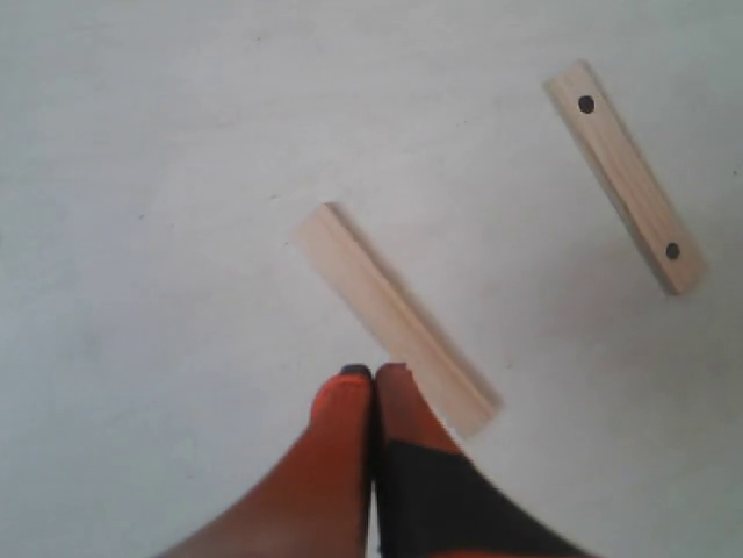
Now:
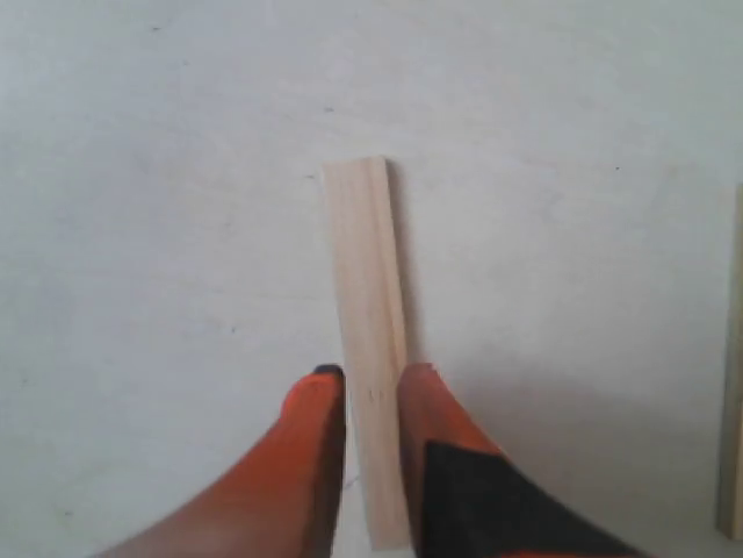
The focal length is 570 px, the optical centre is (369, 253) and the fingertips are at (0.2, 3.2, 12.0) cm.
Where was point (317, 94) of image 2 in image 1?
[263, 189]
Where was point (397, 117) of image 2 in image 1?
[318, 175]
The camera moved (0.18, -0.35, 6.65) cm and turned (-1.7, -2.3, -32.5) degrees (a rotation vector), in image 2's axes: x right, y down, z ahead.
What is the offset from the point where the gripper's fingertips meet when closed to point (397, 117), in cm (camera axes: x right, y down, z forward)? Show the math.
Same point in image 1: (318, 175)
Lens distortion: small
Without the rotation = (318, 175) rotated by (1.7, 2.3, 32.5) degrees = (394, 150)
Shift in y = 150 − 117 = 33 px
Pixels from centre = 150 − 253 = -103 px
Depth = (focal length × move down − pixels from centre × move ahead) ÷ shift = (570 × (-0.35) − (-103) × 6.65) ÷ 33 = (-199.5 − (-684.95)) ÷ 33 = 485.45 ÷ 33 = 14.7 cm
Right of the camera = (x − centre x) × depth ÷ focal length = (397 − 369) × 14.7 ÷ 570 = 0.7 cm
Down from the camera = (y − centre y) × depth ÷ focal length = (117 − 253) × 14.7 ÷ 570 = -3.5 cm
From the fingertips = (right, down, depth) − fingertips = (0.7, -3.5, 14.7) − (0.2, 3.2, 12.0) = (0.5, -6.7, 2.7) cm
Between the fingers? no
